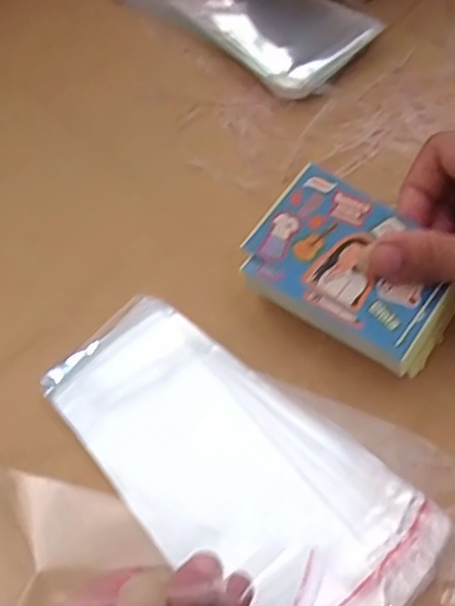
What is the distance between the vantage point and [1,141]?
1.428 feet

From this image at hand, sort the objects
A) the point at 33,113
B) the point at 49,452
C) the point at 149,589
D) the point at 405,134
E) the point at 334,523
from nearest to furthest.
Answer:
the point at 149,589 → the point at 334,523 → the point at 49,452 → the point at 405,134 → the point at 33,113

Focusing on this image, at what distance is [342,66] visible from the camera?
433 mm

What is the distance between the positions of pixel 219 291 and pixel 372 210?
92 mm

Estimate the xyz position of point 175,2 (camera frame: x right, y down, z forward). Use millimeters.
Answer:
(-36, -211, 479)

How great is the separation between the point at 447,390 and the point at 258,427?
3.76 inches

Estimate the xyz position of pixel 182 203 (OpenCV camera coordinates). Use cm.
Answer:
(-2.7, -5.8, 39.9)

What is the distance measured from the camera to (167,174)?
407 mm

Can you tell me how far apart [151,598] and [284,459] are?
0.405 feet

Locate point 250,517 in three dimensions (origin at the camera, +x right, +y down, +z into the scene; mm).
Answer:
(11, 97, 302)

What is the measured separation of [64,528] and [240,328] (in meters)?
0.163

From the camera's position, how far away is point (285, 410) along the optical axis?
0.328 meters

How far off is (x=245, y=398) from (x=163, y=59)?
0.250 meters

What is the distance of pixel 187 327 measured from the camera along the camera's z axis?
1.159ft

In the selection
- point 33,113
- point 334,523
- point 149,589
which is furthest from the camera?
point 33,113

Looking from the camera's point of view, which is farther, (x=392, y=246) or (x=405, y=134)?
(x=405, y=134)

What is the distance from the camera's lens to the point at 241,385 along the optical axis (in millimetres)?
335

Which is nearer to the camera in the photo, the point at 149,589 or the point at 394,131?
the point at 149,589

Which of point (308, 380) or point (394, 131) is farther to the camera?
point (394, 131)

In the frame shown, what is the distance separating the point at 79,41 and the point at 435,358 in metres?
0.332

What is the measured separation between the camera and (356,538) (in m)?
0.288

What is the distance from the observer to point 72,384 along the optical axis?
13.13 inches

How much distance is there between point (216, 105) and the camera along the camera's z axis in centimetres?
43.0
